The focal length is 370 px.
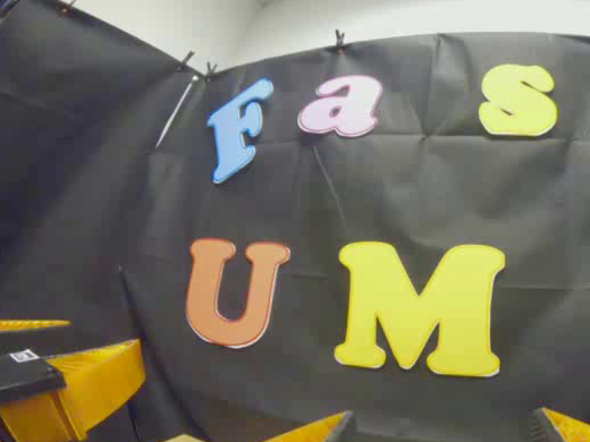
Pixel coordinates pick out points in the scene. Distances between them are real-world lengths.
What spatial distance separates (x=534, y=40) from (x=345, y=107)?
60.8 centimetres

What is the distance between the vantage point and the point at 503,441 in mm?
494

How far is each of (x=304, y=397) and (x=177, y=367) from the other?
0.41 metres

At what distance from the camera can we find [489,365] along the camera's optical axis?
566 mm

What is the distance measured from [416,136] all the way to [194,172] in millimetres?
679

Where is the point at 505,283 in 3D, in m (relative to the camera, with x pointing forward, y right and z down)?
(0.608, 0.406, 0.139)

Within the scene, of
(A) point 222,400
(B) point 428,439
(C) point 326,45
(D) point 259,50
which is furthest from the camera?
(D) point 259,50

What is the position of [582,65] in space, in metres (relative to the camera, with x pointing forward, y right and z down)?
(0.675, 0.711, -0.537)

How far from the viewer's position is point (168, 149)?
111.0 centimetres

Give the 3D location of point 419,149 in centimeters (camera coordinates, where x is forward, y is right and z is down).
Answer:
(81.9, 28.7, -20.1)

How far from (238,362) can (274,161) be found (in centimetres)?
59.3

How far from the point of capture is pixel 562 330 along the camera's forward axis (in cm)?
51.2

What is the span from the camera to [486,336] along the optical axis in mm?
590

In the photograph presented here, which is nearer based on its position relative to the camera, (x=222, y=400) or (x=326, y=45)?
(x=222, y=400)

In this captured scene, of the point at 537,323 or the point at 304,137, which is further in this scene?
the point at 304,137

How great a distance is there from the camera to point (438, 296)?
2.184ft

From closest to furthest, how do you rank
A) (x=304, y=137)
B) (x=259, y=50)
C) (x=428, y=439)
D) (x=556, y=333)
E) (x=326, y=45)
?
1. (x=556, y=333)
2. (x=428, y=439)
3. (x=304, y=137)
4. (x=326, y=45)
5. (x=259, y=50)

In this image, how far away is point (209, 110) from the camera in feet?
3.92

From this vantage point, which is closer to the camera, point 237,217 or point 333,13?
point 237,217

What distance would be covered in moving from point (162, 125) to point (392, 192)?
801 millimetres

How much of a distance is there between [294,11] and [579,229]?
1618 mm

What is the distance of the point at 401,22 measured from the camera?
1.24 metres

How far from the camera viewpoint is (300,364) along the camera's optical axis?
29.86 inches
